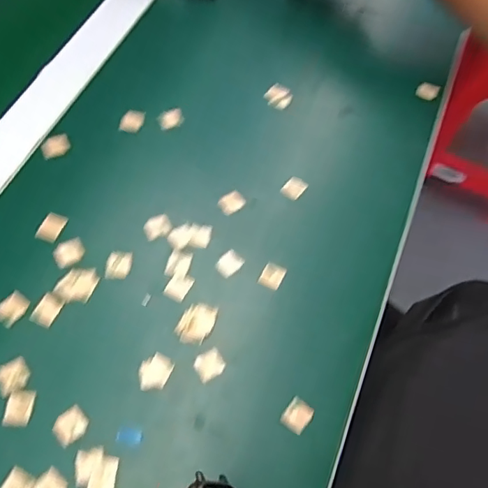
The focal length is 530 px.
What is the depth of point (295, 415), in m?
0.344
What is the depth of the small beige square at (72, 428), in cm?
32.7
